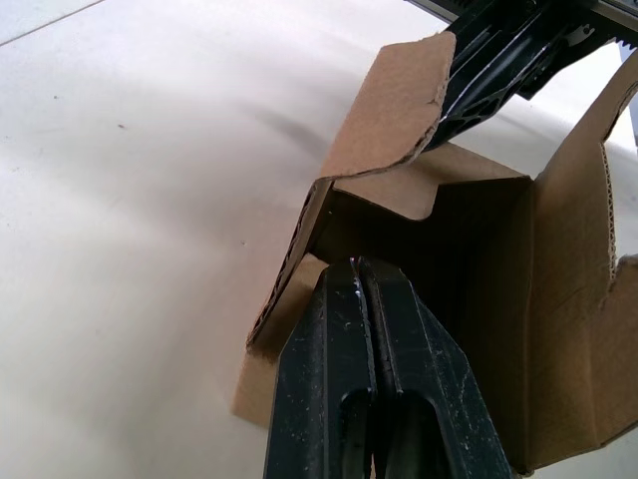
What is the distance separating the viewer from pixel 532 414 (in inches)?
3.27

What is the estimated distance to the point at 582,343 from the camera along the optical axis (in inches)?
2.95

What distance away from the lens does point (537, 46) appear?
124mm

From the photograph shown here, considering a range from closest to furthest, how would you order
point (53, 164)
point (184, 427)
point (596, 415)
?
point (596, 415)
point (184, 427)
point (53, 164)

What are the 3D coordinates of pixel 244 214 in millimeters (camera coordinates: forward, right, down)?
(166, -32, -10)

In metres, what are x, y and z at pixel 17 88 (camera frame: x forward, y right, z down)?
(0.179, -0.140, -0.069)

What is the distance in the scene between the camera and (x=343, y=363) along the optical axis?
0.06 metres

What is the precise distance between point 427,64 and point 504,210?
0.222 ft

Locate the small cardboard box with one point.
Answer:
[498, 300]

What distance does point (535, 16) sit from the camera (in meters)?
0.12

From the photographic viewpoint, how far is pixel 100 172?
16.2 centimetres

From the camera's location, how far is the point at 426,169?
0.398ft

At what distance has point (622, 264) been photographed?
74mm

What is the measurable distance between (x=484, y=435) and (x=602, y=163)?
0.240 ft

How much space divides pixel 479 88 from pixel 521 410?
8.9 centimetres

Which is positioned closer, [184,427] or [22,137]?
[184,427]

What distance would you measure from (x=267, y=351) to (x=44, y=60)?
197 millimetres

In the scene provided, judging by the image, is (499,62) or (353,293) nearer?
(353,293)
